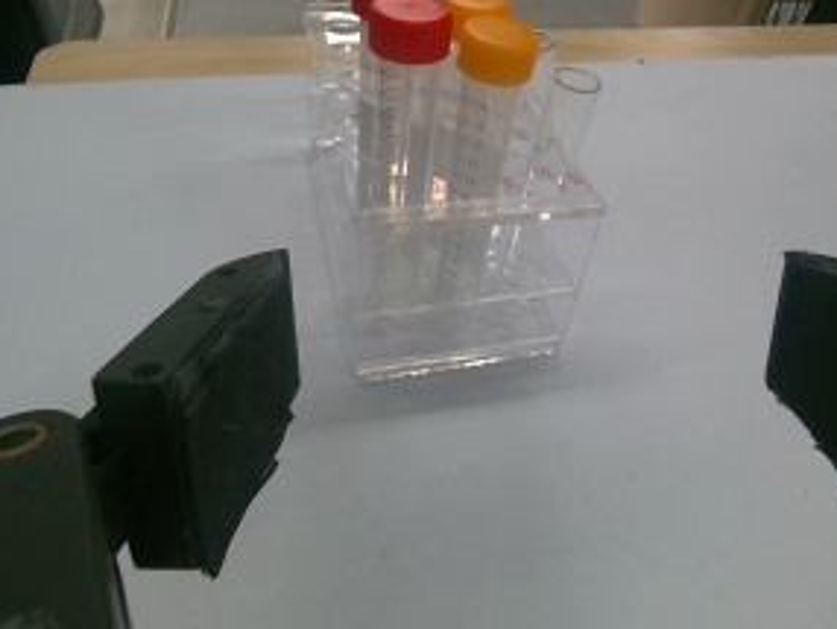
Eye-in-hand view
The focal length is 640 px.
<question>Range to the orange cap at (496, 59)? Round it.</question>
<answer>Depth: 16 centimetres.</answer>
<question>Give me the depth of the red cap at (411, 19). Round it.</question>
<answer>I'd say 15 centimetres.</answer>
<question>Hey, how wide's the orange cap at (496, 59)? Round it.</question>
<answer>Maybe 2 centimetres.</answer>
